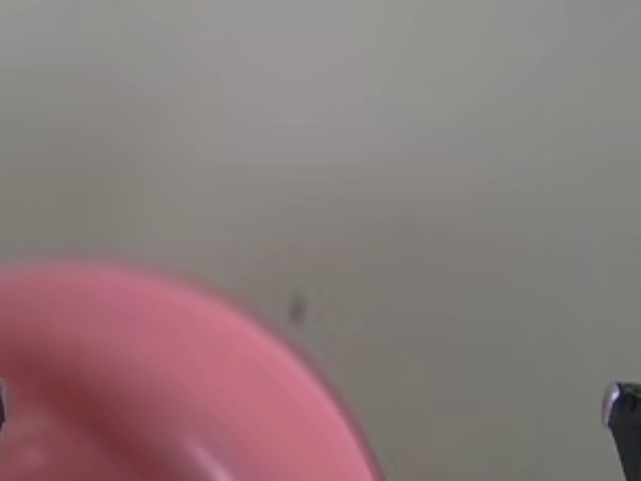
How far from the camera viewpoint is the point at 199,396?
0.177 metres

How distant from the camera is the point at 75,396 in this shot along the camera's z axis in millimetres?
180

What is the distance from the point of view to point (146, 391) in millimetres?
179

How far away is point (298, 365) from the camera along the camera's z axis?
0.165 metres

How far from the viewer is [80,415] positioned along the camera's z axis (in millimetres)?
183
